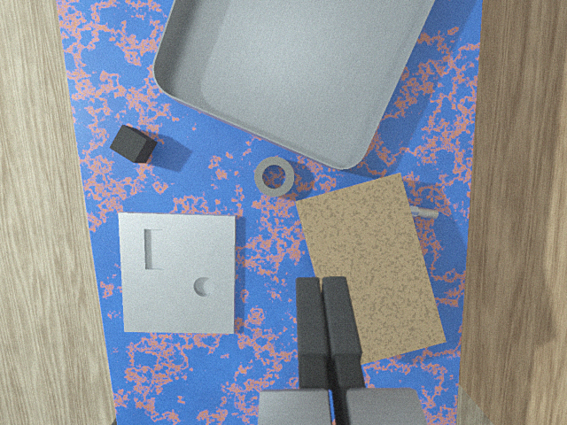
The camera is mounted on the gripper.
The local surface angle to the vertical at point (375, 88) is 90°.
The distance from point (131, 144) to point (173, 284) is 20cm.
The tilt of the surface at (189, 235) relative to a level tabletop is 0°.
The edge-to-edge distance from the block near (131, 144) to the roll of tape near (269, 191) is 14cm.
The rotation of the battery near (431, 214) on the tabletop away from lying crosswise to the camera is 8°.
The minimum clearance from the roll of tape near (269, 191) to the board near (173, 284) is 5cm.
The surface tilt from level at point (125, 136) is 0°.
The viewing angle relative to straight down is 9°.
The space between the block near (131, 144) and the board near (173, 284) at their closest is 7cm.
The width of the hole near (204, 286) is 3cm.
